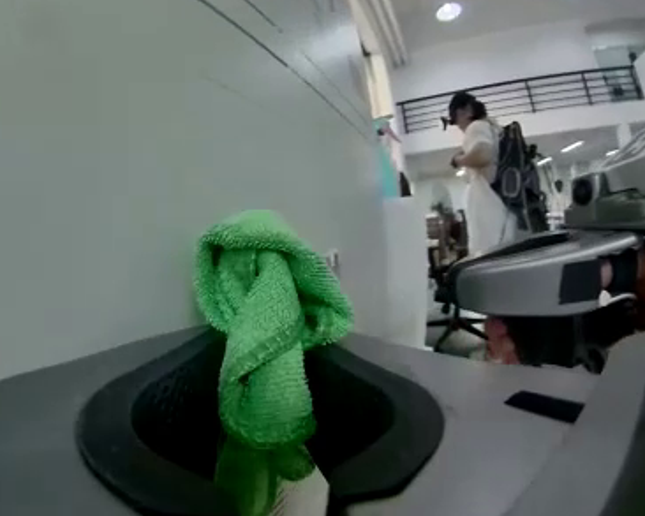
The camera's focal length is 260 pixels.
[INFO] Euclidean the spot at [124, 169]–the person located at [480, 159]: 1706 mm
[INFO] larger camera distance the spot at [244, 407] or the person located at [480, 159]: The person located at [480, 159]
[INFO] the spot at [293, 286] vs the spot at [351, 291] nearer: The spot at [293, 286]
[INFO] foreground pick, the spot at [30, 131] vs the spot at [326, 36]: The spot at [30, 131]
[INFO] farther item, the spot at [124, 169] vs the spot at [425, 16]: The spot at [425, 16]
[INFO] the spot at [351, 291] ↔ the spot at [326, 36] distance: 306 mm
